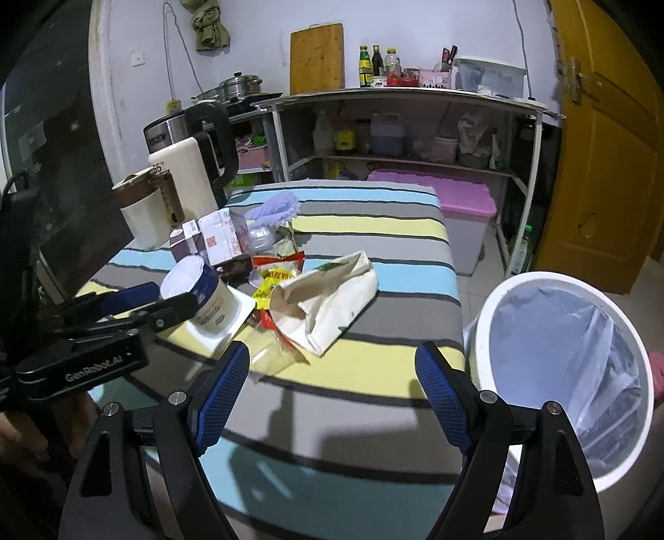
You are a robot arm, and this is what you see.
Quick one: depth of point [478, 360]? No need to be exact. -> 16 centimetres
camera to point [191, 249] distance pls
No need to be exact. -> 23 centimetres
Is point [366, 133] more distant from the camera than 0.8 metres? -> yep
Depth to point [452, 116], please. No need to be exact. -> 96 centimetres
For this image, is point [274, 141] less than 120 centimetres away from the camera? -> yep
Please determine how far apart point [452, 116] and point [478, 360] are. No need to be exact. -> 127 centimetres
